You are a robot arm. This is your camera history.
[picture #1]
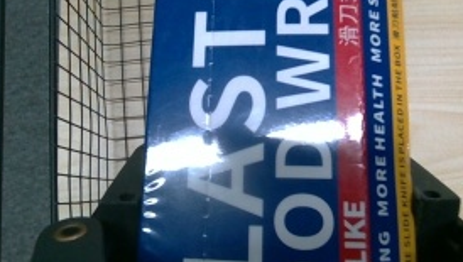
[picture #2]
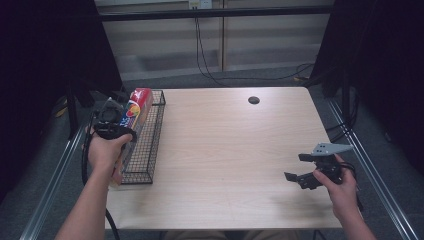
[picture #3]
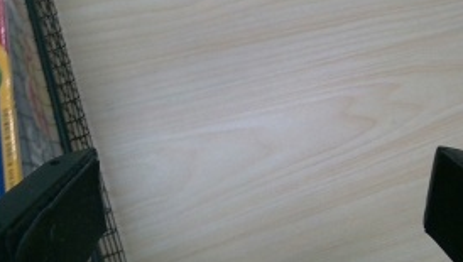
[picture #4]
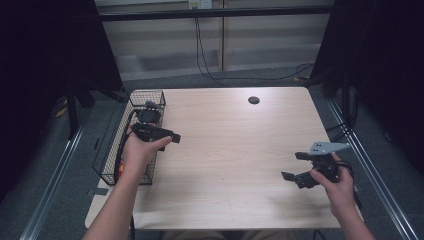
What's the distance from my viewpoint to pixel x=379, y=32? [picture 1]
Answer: 7.7 cm
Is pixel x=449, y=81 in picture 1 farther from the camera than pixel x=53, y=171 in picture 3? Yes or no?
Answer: yes
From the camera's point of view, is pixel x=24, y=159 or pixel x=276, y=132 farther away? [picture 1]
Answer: pixel x=24, y=159
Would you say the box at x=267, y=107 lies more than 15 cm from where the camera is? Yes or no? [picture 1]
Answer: no
